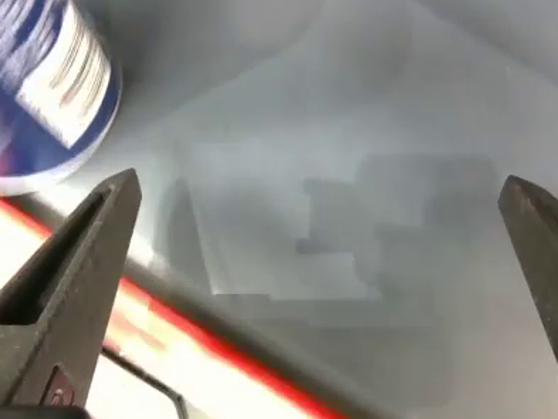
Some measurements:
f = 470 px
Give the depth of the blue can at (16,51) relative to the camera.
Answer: 0.116 m
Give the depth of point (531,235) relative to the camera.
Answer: 0.111 m
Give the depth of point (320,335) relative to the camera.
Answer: 0.152 m
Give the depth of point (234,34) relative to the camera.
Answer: 0.177 m
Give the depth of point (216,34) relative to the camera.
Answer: 0.177 m
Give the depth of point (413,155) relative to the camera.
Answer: 0.172 m
